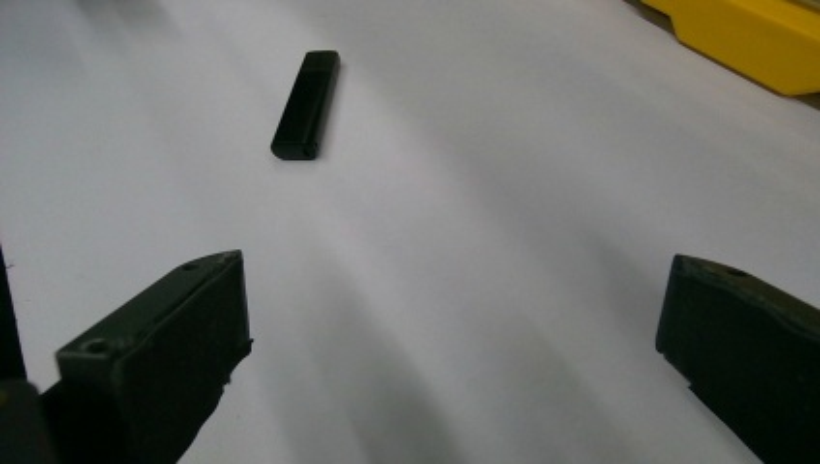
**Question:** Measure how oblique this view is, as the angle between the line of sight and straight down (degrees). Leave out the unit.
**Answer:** 31

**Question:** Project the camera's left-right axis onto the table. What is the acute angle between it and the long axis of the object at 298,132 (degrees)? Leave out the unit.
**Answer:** 85

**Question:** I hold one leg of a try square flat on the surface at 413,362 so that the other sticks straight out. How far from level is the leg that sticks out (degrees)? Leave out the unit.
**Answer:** 90

